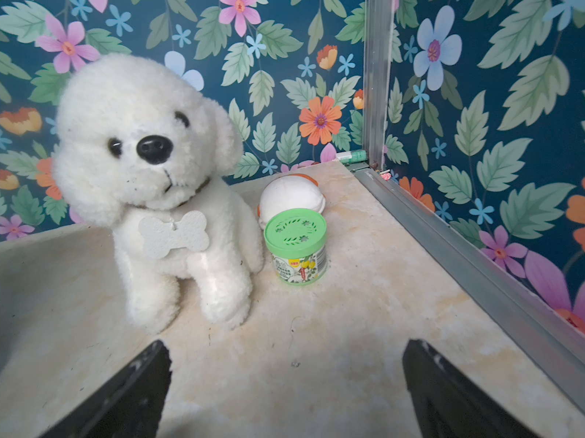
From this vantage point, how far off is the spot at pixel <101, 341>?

About 24.5 centimeters.

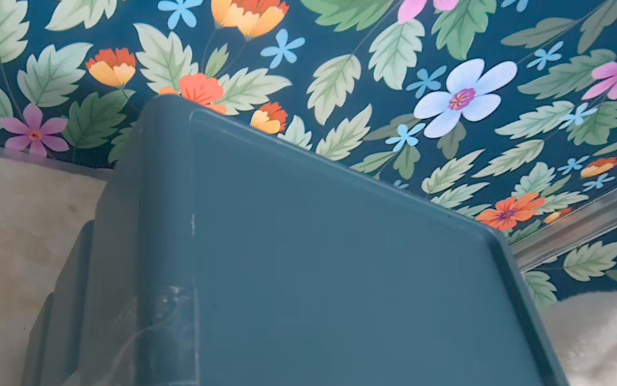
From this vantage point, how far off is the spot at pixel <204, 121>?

About 16.7 centimeters.

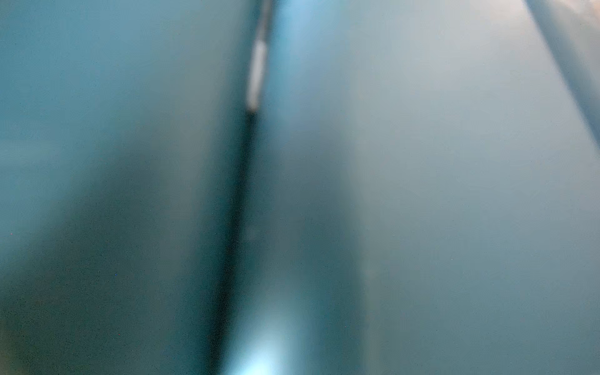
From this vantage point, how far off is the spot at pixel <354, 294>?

About 5.0 centimeters.

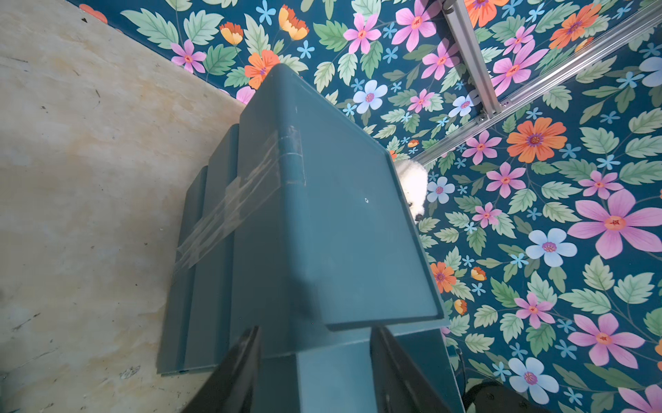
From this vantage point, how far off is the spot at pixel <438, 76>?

About 58.0 centimeters.

